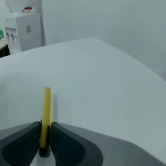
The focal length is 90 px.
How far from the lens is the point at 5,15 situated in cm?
76.8

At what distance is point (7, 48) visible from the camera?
0.781m

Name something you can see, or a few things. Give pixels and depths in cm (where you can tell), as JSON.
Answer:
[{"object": "white worktop", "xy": [108, 85], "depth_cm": 22.2}, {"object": "utility knife", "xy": [46, 111]}]

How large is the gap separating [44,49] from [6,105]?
224mm

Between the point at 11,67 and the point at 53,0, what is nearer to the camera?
the point at 11,67

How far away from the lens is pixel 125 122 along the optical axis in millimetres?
164

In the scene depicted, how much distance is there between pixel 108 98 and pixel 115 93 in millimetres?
26

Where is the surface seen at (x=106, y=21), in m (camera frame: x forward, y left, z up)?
(0.545, -0.182, 0.392)

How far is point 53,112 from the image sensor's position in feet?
0.447

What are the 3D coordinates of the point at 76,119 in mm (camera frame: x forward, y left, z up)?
(141, 8, -58)

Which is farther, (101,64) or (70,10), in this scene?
(70,10)

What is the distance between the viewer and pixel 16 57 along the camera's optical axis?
0.679 ft

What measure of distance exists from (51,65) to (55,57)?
4.1cm

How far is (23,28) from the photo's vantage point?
0.572m

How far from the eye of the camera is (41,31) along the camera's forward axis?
0.777 meters

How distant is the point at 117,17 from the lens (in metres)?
0.510

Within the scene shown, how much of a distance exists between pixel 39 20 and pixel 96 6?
53.5cm

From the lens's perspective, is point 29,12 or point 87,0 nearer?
point 87,0
